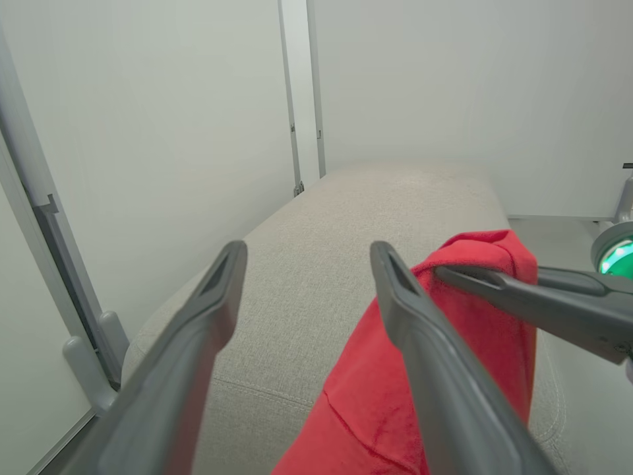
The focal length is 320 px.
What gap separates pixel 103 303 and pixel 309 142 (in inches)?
40.04

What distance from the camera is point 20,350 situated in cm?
51.6

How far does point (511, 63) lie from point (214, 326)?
130.4 cm

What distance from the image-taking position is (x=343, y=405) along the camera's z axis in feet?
0.525

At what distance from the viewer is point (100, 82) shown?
60.4 cm

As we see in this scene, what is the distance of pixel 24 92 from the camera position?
48.9 cm

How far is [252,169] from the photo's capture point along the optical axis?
1.157 metres

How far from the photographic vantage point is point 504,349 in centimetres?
16.3

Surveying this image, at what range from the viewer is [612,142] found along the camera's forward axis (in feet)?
3.436

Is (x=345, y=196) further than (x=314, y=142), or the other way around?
(x=314, y=142)

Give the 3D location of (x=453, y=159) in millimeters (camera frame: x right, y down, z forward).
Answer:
(529, -301, 1220)

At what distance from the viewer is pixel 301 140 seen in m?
1.416

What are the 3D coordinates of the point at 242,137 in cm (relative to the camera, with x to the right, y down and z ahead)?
(-24.9, -34.0, 108.3)

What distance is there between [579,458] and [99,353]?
2.595 feet

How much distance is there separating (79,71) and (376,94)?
3.109ft

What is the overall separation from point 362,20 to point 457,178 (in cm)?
66.0

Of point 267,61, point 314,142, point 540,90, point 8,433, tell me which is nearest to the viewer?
point 8,433

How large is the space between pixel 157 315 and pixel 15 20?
0.508 metres

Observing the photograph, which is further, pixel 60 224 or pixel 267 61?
pixel 267 61

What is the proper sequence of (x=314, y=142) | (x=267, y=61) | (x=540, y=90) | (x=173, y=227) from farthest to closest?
(x=314, y=142), (x=267, y=61), (x=540, y=90), (x=173, y=227)

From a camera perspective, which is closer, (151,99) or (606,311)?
(606,311)

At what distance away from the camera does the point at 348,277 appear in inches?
18.39

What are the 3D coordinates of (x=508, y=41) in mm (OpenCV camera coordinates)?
(624, -637, 997)
